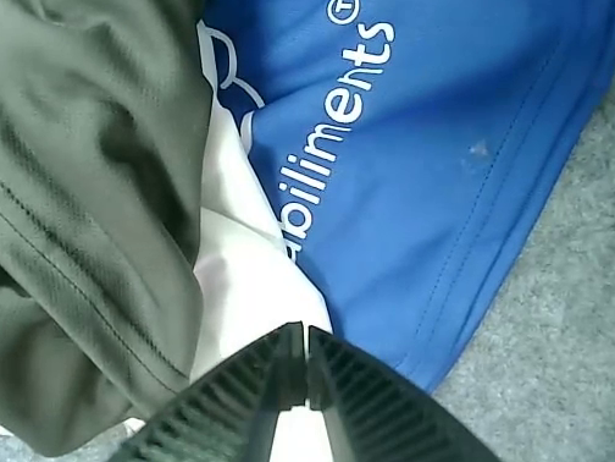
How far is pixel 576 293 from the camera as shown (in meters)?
0.211

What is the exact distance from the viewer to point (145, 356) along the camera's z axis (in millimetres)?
201

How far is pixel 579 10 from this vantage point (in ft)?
0.601

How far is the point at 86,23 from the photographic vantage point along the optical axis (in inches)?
6.62

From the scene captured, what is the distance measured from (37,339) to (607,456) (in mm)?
221

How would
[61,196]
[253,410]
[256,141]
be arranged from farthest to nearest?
[256,141] > [61,196] > [253,410]

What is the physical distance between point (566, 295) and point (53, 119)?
0.627 feet

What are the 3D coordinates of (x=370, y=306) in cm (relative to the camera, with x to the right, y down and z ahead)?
(2.6, 3.1, 22.5)

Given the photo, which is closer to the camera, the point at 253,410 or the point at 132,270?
the point at 253,410

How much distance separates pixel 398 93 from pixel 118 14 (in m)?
0.094

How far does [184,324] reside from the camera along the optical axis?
0.660 feet

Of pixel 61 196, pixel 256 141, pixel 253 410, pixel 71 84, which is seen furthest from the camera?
pixel 256 141

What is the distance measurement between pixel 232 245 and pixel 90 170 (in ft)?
0.205

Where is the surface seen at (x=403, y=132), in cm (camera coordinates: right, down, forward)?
(3.6, -3.7, 20.6)

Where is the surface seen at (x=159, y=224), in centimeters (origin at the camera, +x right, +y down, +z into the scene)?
(-4.8, -0.2, 18.3)

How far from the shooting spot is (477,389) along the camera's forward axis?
22.5cm

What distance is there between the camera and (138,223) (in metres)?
0.180

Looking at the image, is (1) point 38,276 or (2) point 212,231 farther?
(2) point 212,231

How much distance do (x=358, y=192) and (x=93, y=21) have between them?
107 millimetres

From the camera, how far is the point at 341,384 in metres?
0.110

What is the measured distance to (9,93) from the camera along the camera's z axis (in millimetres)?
170

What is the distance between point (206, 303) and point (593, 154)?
159 millimetres

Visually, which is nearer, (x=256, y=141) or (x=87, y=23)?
(x=87, y=23)
